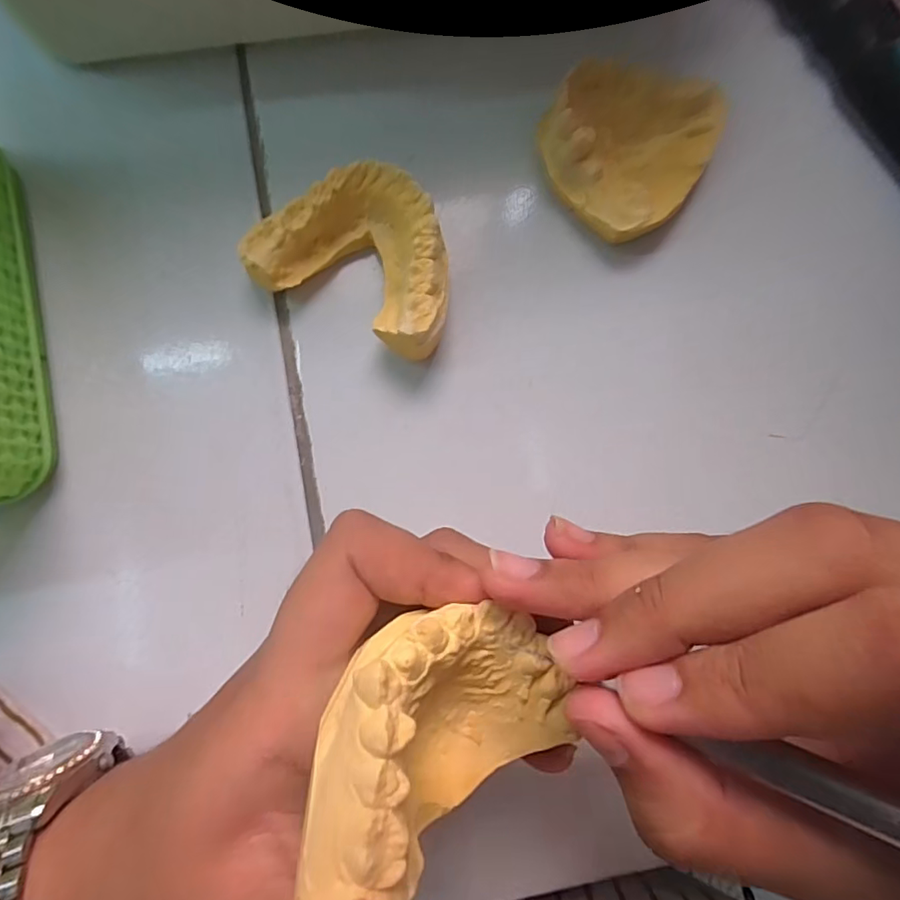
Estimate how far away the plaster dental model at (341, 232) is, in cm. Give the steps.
Edge pixels: (245, 234), (443, 333)
True size ≈ 7.7 cm
Apparent size = √((443 − 245)² + (333 − 234)²) = 221 px
Focal length ≈ 520 px
Distance = focal length × true size ÷ apparent size = 520 × 7.7 ÷ 221 = 18.1 cm
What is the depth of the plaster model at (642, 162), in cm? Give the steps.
Edge pixels: (536, 138), (719, 138)
True size ≈ 6.7 cm
Apparent size = 719 − 536 = 183 px
Distance = focal length × true size ÷ apparent size = 520 × 6.7 ÷ 183 = 19.0 cm
